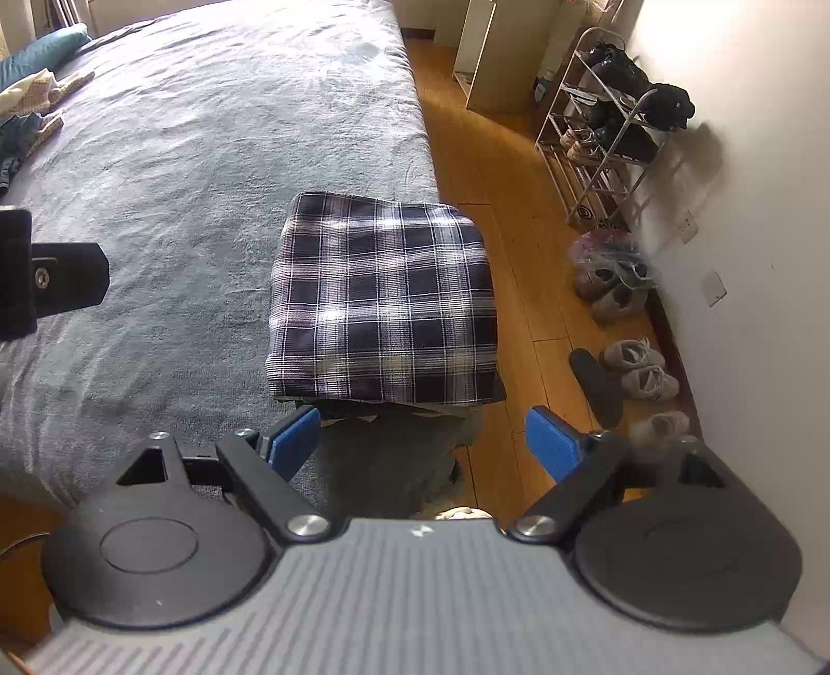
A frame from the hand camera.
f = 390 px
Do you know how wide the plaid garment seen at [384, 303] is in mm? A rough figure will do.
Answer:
about 246mm
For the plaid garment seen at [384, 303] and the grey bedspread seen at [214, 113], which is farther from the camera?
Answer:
the grey bedspread
